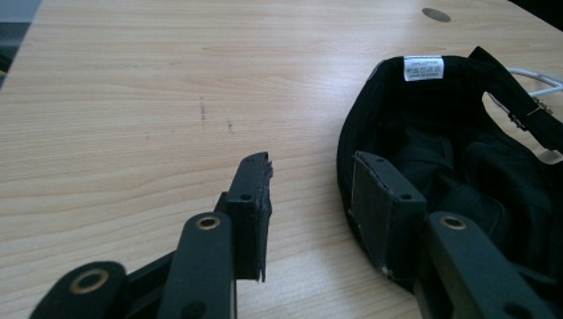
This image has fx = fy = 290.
Input: Check whether the white label measures more than 4 centimetres from side to side. Write 1 for yes and 0 for no.
Output: 0
Input: So how long's the white label? [centimetres]
Output: approx. 3.1 centimetres
